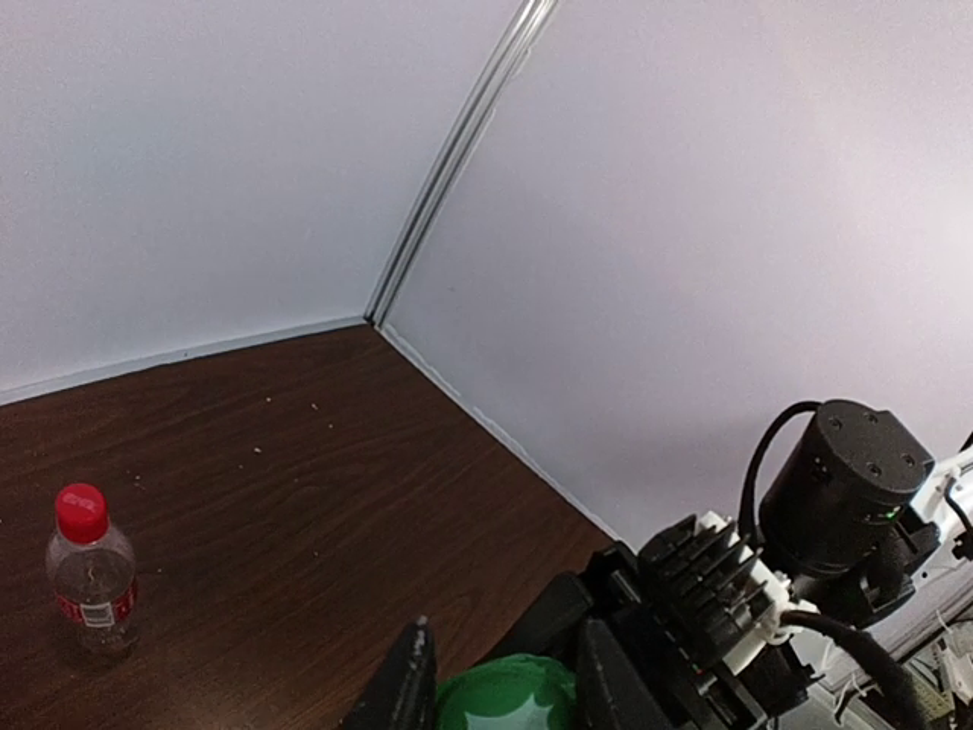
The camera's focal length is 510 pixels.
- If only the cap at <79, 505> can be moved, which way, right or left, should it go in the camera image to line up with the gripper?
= right
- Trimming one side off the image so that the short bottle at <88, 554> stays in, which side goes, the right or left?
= right
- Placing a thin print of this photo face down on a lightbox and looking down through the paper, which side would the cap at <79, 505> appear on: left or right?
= right
